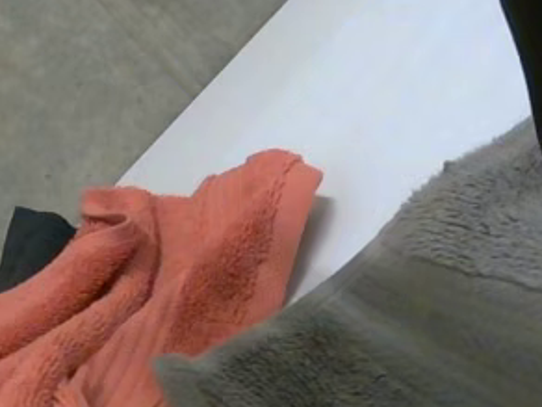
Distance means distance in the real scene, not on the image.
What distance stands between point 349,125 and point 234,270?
12.7 centimetres

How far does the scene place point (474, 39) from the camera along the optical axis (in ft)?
1.259

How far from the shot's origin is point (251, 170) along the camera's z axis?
343 mm

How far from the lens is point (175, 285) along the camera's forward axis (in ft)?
1.038

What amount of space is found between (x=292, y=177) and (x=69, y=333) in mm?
120

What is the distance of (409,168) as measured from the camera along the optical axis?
338 mm

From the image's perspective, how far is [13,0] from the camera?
1.958 feet

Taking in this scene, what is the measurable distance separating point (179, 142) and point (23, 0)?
0.604ft

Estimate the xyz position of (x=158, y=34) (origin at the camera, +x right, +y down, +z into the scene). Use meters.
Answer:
(-0.104, -0.157, 0.660)

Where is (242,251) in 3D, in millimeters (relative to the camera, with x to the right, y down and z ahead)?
(-13, 21, 320)

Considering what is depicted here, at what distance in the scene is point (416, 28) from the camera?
441 mm

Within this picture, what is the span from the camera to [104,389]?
0.890 feet

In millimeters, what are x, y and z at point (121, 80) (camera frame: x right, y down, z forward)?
(-137, -112, 650)

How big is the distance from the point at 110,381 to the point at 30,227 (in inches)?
6.43

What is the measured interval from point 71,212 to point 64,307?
1.091 ft

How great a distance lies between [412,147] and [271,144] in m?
0.134

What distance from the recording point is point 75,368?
27.6 centimetres

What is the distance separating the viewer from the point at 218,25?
0.685 meters
